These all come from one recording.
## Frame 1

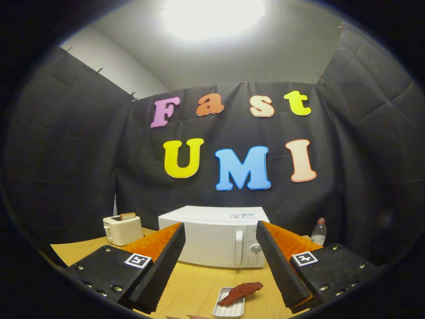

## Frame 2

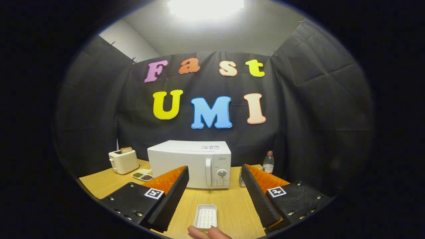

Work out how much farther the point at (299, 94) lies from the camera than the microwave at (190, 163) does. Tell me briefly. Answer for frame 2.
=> 20.4 cm, approximately.
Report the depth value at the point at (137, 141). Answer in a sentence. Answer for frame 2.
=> It's 76.8 cm away.
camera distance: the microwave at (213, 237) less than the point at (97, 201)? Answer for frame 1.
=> yes
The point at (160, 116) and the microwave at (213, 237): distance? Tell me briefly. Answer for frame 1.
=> Roughly 104.0 cm.
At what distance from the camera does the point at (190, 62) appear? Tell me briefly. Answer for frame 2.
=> 91.0 cm or so.
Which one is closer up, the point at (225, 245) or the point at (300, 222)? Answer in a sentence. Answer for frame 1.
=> The point at (225, 245) is closest.
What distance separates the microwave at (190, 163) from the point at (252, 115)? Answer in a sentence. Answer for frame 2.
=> That's roughly 59.3 cm.
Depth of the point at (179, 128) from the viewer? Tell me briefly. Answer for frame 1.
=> Maybe 102.5 cm.
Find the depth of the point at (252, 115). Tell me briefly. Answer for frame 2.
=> Somewhere near 78.1 cm.
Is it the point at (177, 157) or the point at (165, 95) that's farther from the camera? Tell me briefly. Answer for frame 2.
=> the point at (165, 95)
